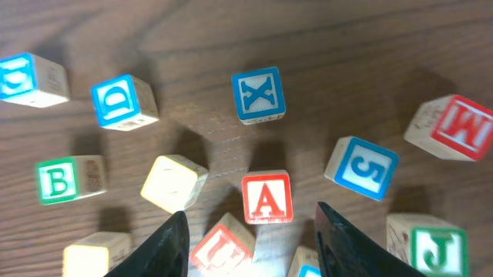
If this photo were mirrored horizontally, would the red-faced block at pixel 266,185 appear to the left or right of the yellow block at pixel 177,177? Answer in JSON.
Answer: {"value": "left"}
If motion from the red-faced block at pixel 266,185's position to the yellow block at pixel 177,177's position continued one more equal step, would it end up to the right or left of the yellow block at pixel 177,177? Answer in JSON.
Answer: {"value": "left"}
